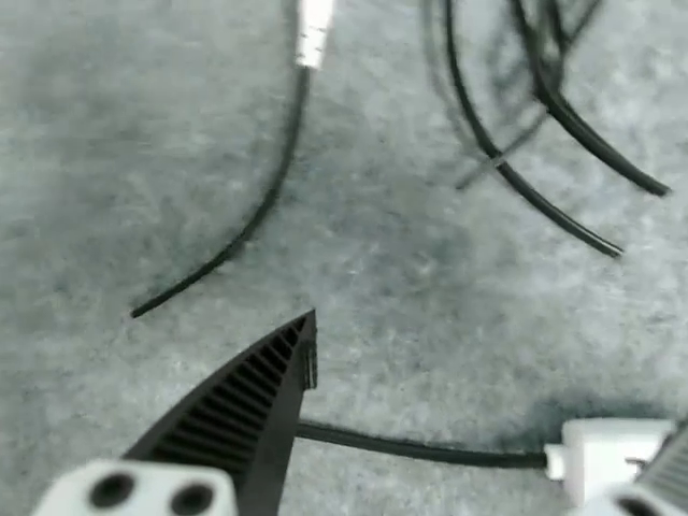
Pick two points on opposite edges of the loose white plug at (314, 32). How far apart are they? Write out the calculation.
Real size ≈ 1.2 cm
Endpoints: (297, 30), (327, 35)
Size in pixels = √((327 - 297)² + (35 - 30)²) = 30 px
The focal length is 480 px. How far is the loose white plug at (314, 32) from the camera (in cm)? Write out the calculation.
Depth = focal length · real size / size in pixels = 480 · 1.2 / 30 = 19.2 cm
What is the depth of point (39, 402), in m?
0.20
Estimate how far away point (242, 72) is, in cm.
19.9
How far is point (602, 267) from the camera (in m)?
0.18
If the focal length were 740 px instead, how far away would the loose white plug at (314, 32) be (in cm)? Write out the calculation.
Depth = focal length · real size / size in pixels = 740 · 1.2 / 30 = 29.6 cm
